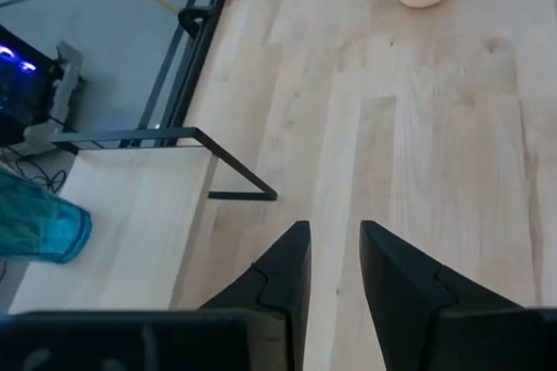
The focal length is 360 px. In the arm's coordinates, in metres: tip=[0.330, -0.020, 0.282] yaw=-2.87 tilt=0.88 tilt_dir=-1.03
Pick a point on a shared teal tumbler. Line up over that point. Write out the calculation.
Shared teal tumbler: at (14, 222)
Spot straight below the gripper: (405, 326)
Error right in the image: about -0.295 m
Error up in the image: about 0.072 m
Image right, in the arm's axes = (cos(yaw), sin(yaw)) = (cos(-2.87), sin(-2.87)) = (-0.963, -0.268)
Image up, in the arm's axes = (-sin(yaw), cos(yaw)) = (0.268, -0.963)
Move = error right * image right + error up * image up = -0.295 * (-0.963, -0.268) + 0.072 * (0.268, -0.963) = (0.303, 0.010) m
Goal = tip + move = (0.330, -0.020) + (0.303, 0.010) = (0.633, -0.010) m
Length of the move = sqrt(0.303^2 + 0.010^2) = 0.303 m
Lined up before the move (within 0.02 m)? 0.303 >= 0.02, so no
